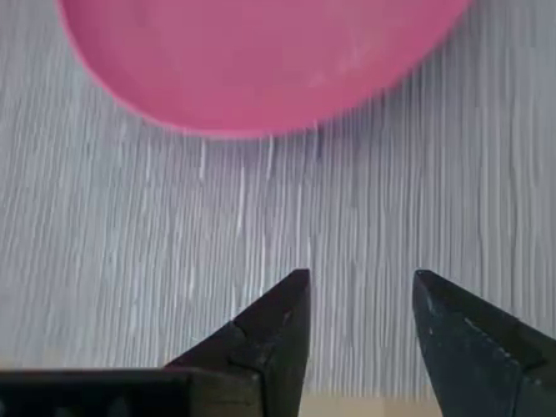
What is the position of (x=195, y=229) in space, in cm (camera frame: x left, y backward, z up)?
(3.4, -17.6, -0.9)

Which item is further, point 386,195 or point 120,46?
point 120,46

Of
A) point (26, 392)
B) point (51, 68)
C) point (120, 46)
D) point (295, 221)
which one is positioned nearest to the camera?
point (26, 392)

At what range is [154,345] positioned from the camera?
17.2 centimetres

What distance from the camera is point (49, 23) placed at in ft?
0.733

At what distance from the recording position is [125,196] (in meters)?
0.188

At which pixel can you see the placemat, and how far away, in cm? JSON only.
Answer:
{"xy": [485, 239], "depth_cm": 14.1}

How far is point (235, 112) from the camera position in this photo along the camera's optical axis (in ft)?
0.583

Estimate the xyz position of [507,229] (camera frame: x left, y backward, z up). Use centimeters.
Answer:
(-8.4, -13.9, -0.7)

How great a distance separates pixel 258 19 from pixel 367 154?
8.0cm

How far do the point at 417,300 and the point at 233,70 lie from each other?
0.131m

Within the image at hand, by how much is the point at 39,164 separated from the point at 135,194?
56 mm

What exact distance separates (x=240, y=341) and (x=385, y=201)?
102mm

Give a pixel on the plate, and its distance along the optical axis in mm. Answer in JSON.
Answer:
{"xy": [261, 50], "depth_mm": 180}

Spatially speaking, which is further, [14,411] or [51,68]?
[51,68]

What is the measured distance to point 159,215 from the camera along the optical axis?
0.592 feet

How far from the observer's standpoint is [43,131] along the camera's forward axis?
208 millimetres

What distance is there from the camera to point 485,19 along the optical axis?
15.2 cm

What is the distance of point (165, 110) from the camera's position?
0.174 metres
